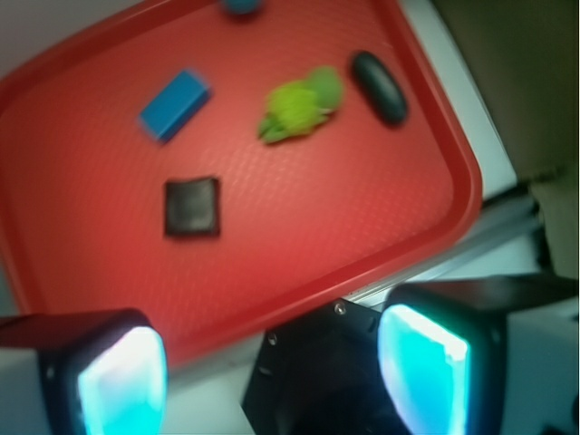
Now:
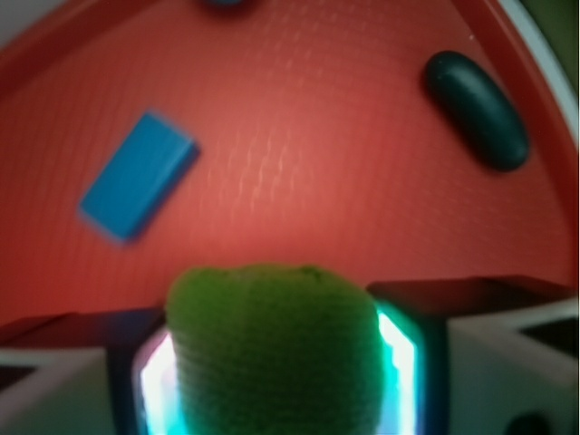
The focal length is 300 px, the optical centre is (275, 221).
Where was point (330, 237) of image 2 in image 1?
[282, 155]
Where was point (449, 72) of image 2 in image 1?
[362, 62]
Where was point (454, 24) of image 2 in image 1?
[378, 36]
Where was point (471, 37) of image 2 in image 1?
[386, 44]
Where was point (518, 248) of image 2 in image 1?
[406, 180]
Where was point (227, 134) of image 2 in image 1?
[229, 88]
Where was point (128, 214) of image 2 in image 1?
[165, 123]
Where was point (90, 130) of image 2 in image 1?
[149, 77]
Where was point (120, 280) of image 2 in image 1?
[153, 165]
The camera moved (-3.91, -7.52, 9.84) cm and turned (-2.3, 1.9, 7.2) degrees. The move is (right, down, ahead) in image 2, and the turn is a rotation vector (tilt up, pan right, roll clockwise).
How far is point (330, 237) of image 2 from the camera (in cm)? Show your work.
Same point in image 1: (282, 155)
Lens distortion: small
Without the rotation = (282, 155) rotated by (2.3, -1.9, -7.2) degrees = (263, 143)
Parallax in y = 143 - 237 = -94 px
Pixels from centre = 143 - 221 = -78 px
Depth = (focal length * move down - pixels from centre * move ahead) / parallax = (300 * (-7.52) - (-78) * 9.84) / (-94) = (-2256 - (-767.52)) / (-94) = -1488.48 / (-94) = 15.8 cm
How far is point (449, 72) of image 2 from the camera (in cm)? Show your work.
Same point in image 1: (362, 62)
Lens distortion: too large to triangulate
Depth: about 14.0 cm
